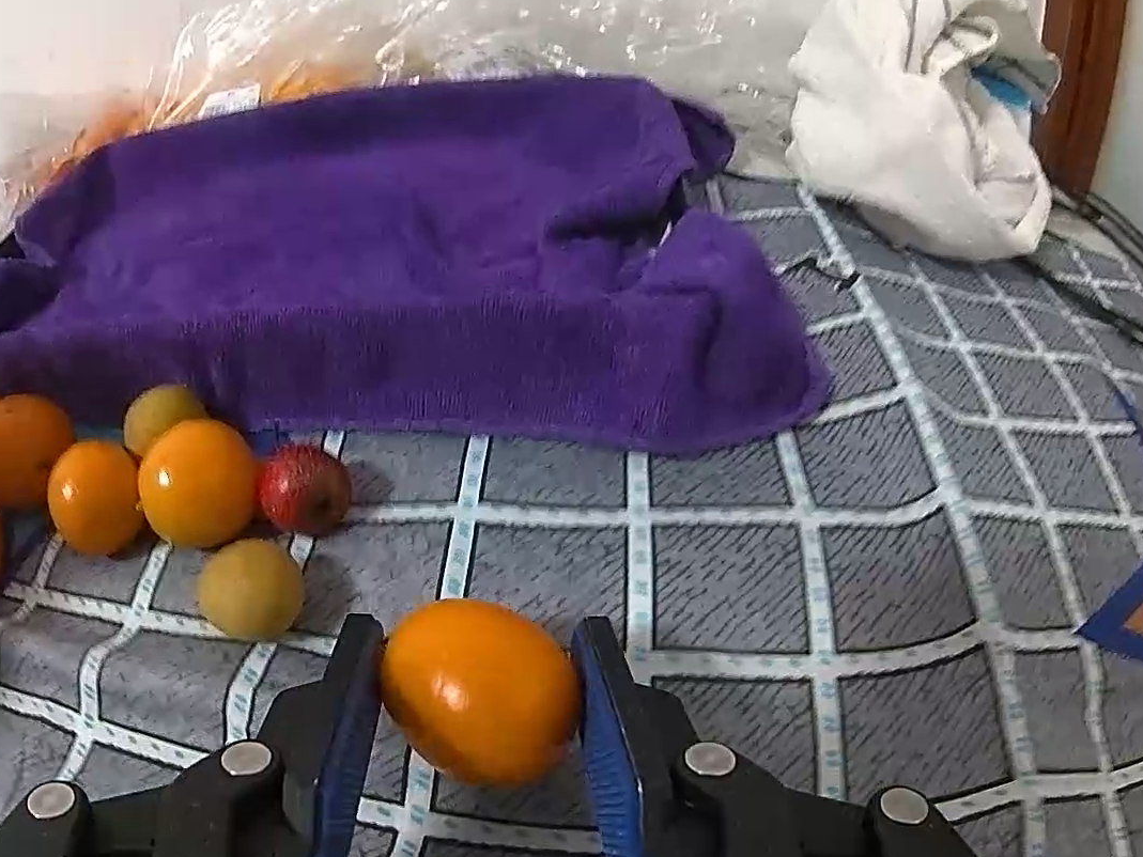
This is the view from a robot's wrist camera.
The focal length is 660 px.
Prompt: To drag the red fruit at (300, 485) away from the glossy orange fruit at (92, 485), should I pull it rightward in the picture?
Response: Yes.

Prompt: To drag the glossy orange fruit at (92, 485) away from the red fruit at (300, 485), should I pull it rightward in the picture?
Response: No.

